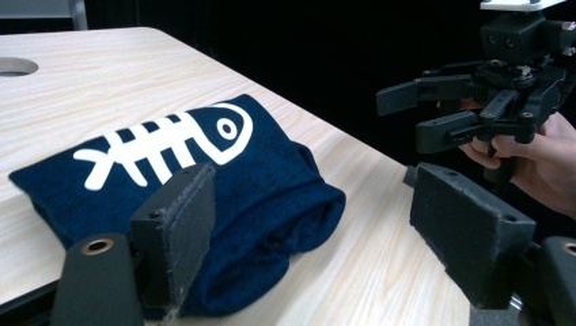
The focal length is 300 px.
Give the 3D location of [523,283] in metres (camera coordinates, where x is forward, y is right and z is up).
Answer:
(0.064, 0.052, -0.026)

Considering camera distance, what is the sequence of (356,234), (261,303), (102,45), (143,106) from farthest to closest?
(102,45) > (143,106) > (356,234) > (261,303)

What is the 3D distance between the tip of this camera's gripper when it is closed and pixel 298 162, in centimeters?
16.5

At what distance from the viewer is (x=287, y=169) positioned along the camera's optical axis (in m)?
0.254

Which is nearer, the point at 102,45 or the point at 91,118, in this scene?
the point at 91,118

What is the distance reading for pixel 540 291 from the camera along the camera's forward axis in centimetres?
6.0

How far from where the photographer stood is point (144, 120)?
31.8 centimetres

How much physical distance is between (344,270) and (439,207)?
6.73 inches

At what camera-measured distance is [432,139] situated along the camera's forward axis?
8.16 inches

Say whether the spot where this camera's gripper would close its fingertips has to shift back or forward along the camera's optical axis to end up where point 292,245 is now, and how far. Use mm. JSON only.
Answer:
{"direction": "forward", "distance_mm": 89}

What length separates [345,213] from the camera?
0.290 meters

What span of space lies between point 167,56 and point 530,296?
49.5 centimetres

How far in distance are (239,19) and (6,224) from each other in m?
1.307

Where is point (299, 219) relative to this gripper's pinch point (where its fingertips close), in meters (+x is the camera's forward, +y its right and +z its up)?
(0.115, -0.001, -0.036)

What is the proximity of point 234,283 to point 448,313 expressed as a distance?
182 mm

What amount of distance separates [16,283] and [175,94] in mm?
258

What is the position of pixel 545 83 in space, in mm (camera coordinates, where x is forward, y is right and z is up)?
(212, 186, 58)

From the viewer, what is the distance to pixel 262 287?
172 millimetres

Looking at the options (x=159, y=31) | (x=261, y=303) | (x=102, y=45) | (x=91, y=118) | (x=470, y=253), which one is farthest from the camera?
(x=159, y=31)

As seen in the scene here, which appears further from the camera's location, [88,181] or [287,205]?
[287,205]

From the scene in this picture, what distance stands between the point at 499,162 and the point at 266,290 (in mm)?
246

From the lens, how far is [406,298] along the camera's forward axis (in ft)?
0.769

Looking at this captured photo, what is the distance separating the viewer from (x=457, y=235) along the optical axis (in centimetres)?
7.7

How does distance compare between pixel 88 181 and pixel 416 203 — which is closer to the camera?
pixel 416 203

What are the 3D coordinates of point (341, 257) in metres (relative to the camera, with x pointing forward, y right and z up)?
(0.248, 0.045, -0.079)

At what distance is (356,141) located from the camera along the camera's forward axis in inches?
15.98

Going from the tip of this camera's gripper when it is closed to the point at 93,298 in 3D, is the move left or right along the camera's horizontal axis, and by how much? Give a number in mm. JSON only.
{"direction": "left", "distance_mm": 42}
